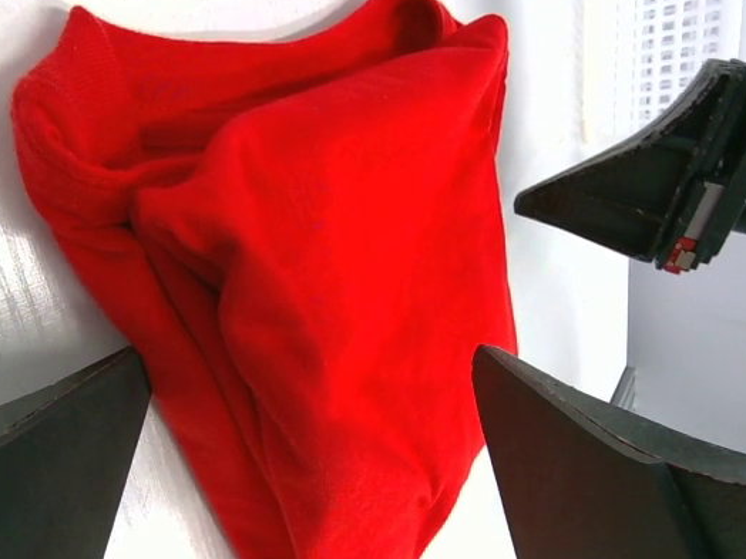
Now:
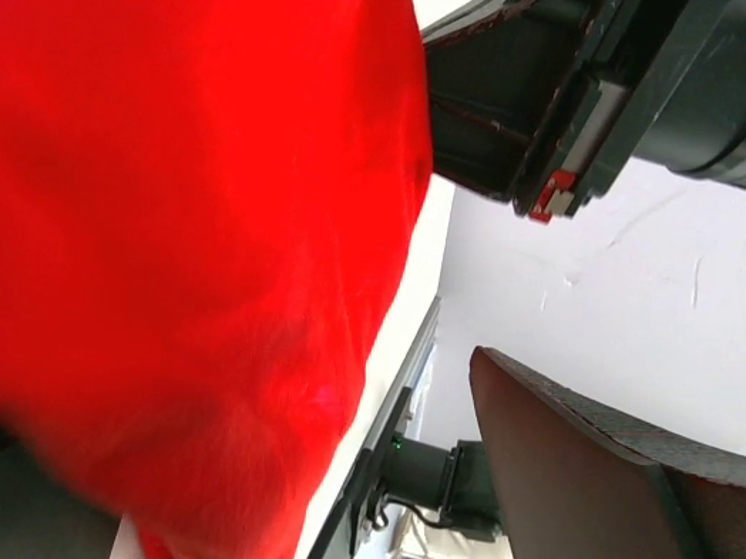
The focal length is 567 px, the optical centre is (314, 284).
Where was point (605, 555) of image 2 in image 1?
on the gripper
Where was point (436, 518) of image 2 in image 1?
out of view
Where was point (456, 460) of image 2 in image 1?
hidden
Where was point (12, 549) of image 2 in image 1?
on the gripper
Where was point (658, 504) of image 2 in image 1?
on the gripper
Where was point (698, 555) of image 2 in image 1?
on the gripper
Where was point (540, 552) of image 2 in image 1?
on the gripper
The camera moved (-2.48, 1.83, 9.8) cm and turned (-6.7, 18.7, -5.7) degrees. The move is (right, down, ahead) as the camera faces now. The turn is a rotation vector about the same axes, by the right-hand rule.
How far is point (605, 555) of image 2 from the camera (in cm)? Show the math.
Same point in image 1: it moves with the camera, so can't triangulate
Depth ≈ 8.2 cm
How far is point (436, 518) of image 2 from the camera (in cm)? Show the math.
Same point in image 1: out of view, so can't triangulate
Depth ≈ 63.9 cm
